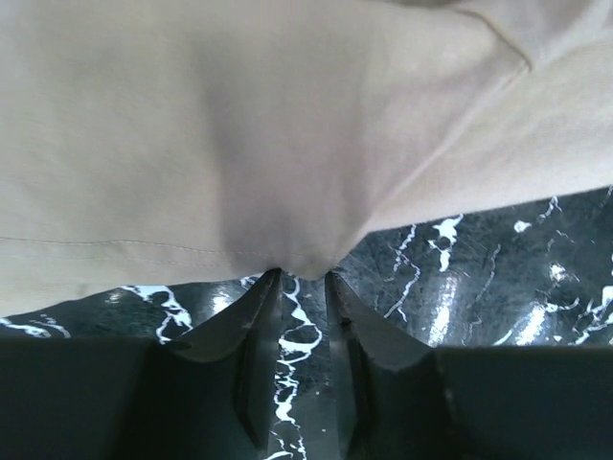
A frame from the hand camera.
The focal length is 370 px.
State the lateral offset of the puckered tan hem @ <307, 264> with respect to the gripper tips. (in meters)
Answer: 0.002 to the right
